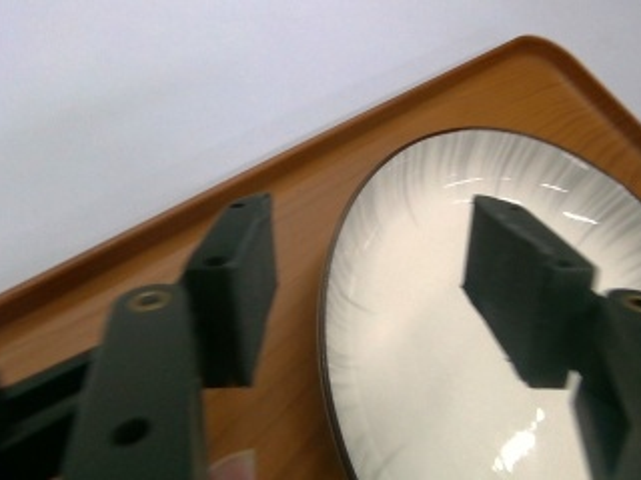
The depth of the spot at (245, 161) is 0.18 m.
distance from the spot at (639, 81) to the spot at (433, 459) is roughly 0.32 m
The spot at (639, 81) sits 0.31 m from the camera.
In camera coordinates, the spot at (571, 265) has a depth of 0.08 m.
The spot at (245, 161) and the spot at (571, 265) are 0.13 m apart.
